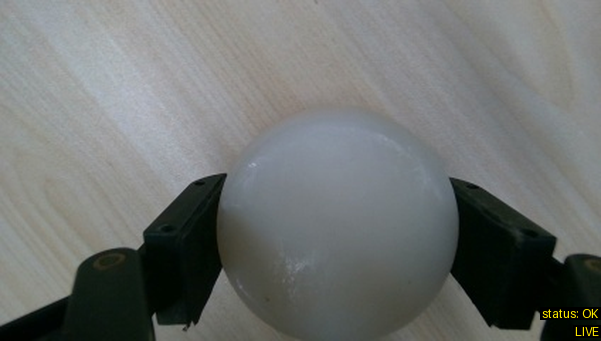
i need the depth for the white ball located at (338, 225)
around 74mm

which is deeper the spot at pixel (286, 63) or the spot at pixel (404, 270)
the spot at pixel (286, 63)

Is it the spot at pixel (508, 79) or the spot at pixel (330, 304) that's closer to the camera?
the spot at pixel (330, 304)

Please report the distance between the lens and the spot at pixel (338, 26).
around 104mm

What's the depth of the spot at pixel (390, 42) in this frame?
around 104mm

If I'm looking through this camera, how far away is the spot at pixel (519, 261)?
around 64mm

